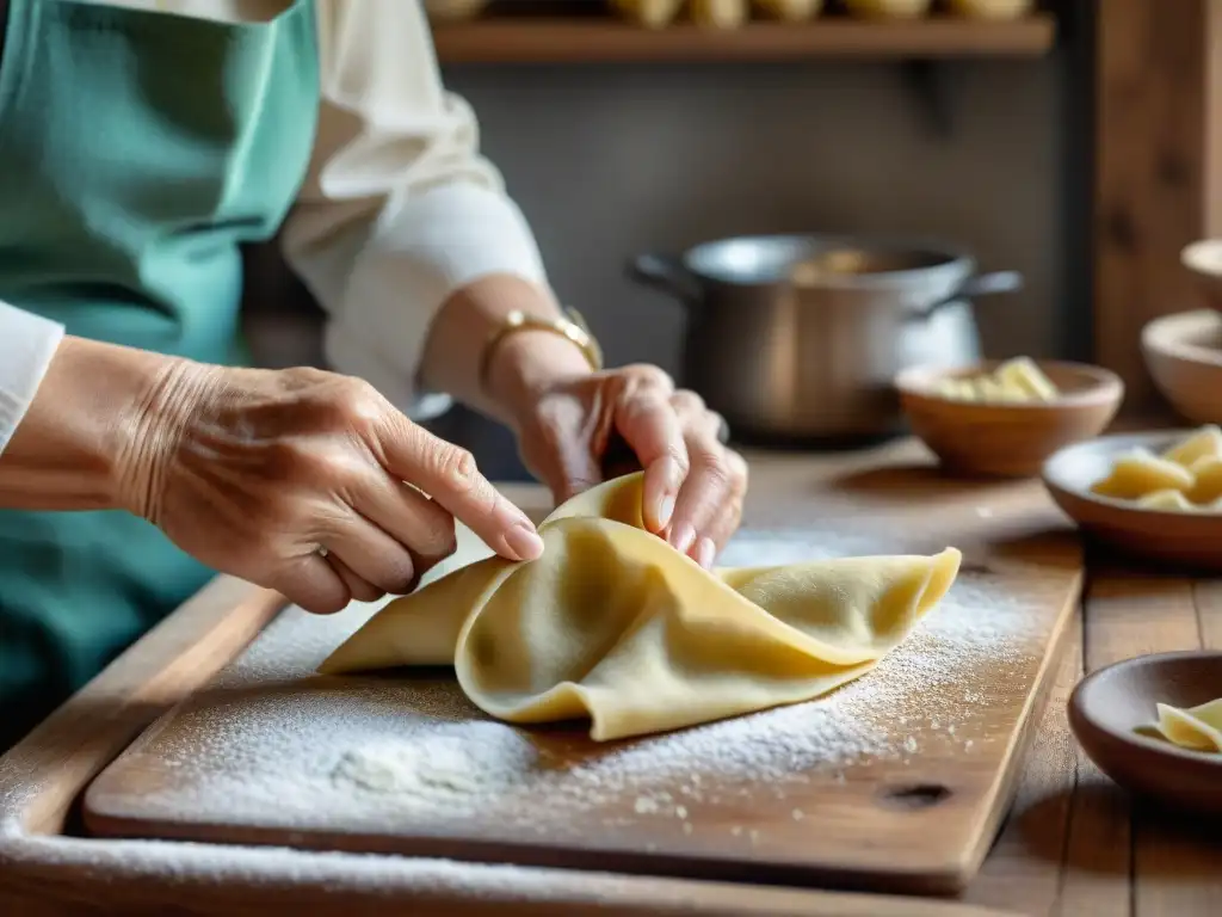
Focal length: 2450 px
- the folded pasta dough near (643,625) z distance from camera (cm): 107
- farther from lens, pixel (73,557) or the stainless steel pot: stainless steel pot
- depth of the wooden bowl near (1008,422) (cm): 140
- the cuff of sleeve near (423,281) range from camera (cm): 138
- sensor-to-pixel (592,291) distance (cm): 192
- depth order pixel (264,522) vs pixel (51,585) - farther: pixel (51,585)
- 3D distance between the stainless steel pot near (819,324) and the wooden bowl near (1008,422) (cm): 17
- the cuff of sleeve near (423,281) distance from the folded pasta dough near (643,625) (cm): 37
